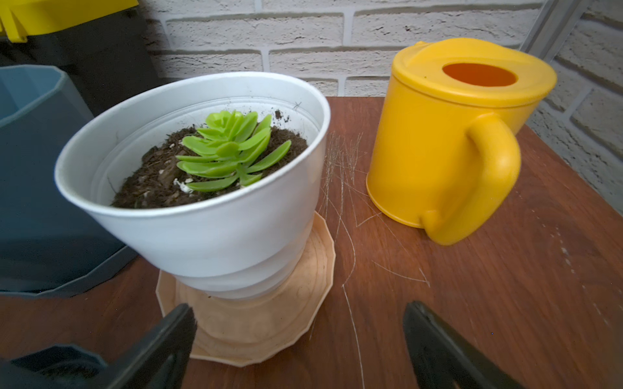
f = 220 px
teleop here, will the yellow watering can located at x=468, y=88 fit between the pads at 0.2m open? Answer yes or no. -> yes
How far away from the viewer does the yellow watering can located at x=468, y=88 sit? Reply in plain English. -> The camera sees the yellow watering can located at x=468, y=88 at a depth of 12.7cm.
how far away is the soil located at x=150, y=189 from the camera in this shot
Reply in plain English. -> From the lens, the soil located at x=150, y=189 is about 11.8cm away.
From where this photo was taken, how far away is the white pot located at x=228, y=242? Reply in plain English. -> The distance from the camera to the white pot located at x=228, y=242 is 8.6cm.
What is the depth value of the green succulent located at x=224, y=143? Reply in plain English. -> From the lens, the green succulent located at x=224, y=143 is about 11.3cm away.
